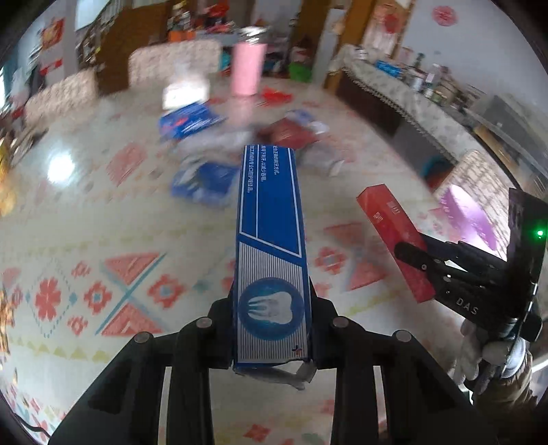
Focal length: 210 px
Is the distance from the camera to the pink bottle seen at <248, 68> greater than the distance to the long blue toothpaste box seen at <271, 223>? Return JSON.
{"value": true}
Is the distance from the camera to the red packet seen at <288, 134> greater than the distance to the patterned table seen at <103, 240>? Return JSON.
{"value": true}
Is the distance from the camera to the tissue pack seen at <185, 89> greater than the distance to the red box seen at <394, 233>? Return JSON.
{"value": true}
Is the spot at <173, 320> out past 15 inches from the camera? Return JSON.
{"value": false}
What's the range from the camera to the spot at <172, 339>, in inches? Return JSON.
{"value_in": 2.7}
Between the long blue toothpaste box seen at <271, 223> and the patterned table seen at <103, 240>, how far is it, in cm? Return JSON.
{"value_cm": 20.7}
